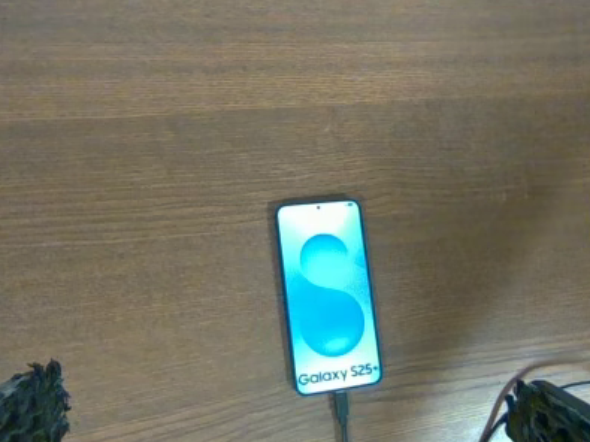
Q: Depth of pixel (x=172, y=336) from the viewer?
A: ~38 centimeters
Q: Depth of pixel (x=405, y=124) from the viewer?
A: ~46 centimeters
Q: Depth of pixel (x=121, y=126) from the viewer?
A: ~40 centimeters
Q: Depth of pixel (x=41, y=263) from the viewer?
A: ~37 centimeters
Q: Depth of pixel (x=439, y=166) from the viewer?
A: ~46 centimeters
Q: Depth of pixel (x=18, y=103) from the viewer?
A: ~39 centimeters
